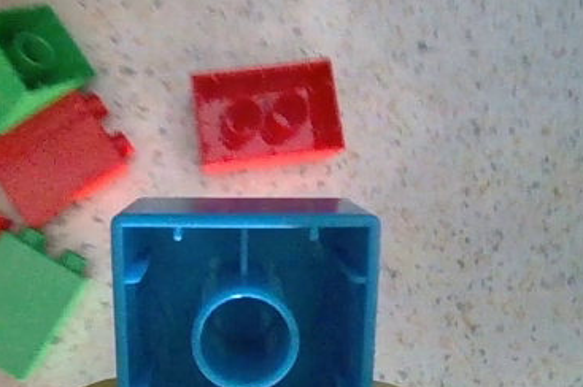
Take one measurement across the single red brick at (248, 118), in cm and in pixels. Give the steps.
True size ≈ 4.8 cm
Edge pixels: (195, 124), (339, 108)
Apparent size = √((339 − 195)² + (124 − 108)²) = 145 px
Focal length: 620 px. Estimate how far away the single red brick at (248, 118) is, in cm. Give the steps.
Depth = focal length × true size / apparent size = 620 × 4.8 / 145 = 20.5 cm
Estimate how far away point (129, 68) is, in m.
0.224
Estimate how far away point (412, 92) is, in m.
0.234
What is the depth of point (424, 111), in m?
0.234
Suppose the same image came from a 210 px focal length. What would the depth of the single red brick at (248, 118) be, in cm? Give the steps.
Depth = focal length × true size / apparent size = 210 × 4.8 / 145 = 7.0 cm
